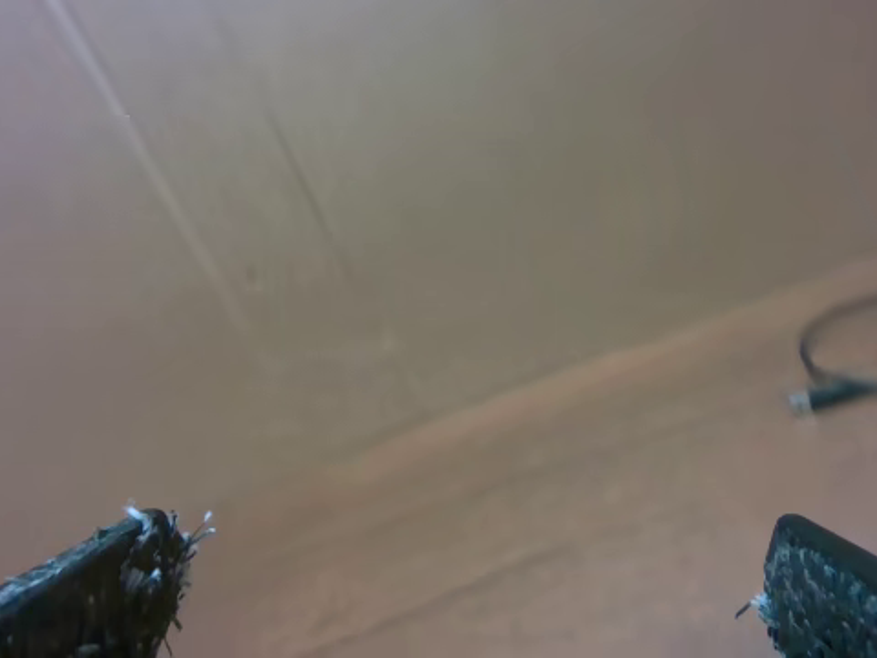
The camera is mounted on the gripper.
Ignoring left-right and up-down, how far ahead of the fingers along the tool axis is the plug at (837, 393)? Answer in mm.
278mm

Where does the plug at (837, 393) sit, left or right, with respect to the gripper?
Right

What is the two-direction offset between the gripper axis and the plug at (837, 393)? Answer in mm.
243mm to the right; 138mm down

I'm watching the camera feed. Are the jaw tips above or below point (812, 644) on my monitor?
Above

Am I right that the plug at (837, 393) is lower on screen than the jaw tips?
No

